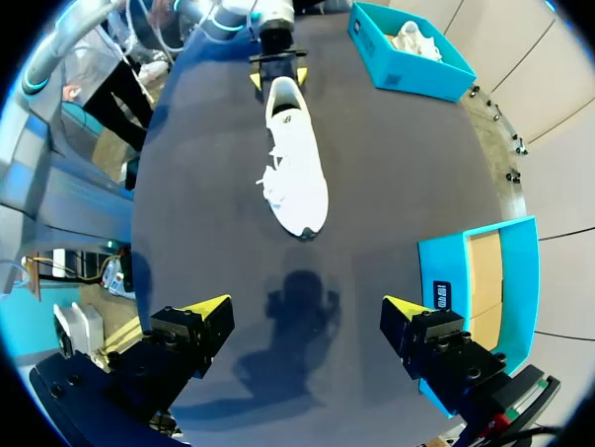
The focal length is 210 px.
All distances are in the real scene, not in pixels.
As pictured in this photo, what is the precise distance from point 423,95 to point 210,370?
891mm

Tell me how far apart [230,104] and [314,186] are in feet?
1.080

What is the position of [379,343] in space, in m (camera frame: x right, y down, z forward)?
(0.159, 0.240, 0.339)

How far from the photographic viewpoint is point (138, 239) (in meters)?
0.386

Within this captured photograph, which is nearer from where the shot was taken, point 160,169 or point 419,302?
point 419,302

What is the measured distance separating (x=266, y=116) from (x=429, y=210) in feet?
1.259

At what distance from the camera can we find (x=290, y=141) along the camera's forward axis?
1.032 feet

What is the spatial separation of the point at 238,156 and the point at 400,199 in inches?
13.71

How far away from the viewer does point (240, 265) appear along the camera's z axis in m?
0.373

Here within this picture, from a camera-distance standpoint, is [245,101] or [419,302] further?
[245,101]

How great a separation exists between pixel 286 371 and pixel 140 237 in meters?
0.434

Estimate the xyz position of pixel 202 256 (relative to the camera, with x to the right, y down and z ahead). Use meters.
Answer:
(-0.187, 0.064, 0.378)

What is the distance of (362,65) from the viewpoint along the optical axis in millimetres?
458

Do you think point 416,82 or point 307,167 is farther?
point 416,82

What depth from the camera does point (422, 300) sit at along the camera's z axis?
351 mm

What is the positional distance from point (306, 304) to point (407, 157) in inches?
14.85

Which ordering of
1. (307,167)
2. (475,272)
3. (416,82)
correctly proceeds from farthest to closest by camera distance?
1. (416,82)
2. (475,272)
3. (307,167)

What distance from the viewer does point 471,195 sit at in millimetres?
386

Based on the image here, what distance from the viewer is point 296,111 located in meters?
0.308

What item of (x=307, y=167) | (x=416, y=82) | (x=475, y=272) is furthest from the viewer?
(x=416, y=82)

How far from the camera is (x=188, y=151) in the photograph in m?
0.418

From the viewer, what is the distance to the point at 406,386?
315 millimetres

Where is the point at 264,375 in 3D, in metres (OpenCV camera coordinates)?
(-0.070, 0.305, 0.334)
